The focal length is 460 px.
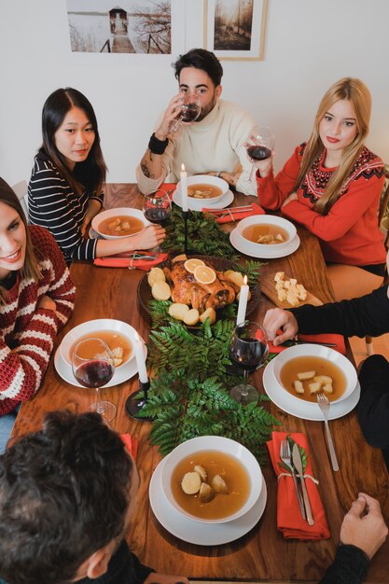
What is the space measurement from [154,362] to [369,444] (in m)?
0.61

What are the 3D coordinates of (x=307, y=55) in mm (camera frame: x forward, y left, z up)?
(3135, -777, 1628)

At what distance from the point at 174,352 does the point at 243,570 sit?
1.89 ft

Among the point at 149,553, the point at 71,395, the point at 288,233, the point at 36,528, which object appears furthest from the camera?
the point at 288,233

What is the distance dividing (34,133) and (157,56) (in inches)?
44.0

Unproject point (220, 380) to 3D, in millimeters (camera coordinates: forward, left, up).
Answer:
(1275, -73, -247)

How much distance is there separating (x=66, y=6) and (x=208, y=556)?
3266mm

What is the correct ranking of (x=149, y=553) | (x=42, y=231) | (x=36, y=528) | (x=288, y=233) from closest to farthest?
(x=36, y=528) < (x=149, y=553) < (x=42, y=231) < (x=288, y=233)

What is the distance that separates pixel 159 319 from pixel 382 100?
2796 millimetres

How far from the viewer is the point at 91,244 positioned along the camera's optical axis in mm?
1790

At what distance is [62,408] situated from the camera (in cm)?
122

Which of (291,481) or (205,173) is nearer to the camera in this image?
(291,481)

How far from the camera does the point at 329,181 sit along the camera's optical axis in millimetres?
2070

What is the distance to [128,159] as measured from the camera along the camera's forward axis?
366 centimetres

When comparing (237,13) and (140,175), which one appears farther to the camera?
(237,13)

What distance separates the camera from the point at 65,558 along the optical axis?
0.71 meters

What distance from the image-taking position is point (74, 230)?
1.87m

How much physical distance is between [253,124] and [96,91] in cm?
142

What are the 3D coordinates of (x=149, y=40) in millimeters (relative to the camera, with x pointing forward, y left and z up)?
(3086, 303, 1704)

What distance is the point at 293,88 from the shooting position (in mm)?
3275

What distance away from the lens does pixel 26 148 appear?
3.57 metres

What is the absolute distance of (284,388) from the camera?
1.25 meters

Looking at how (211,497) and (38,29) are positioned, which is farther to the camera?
(38,29)
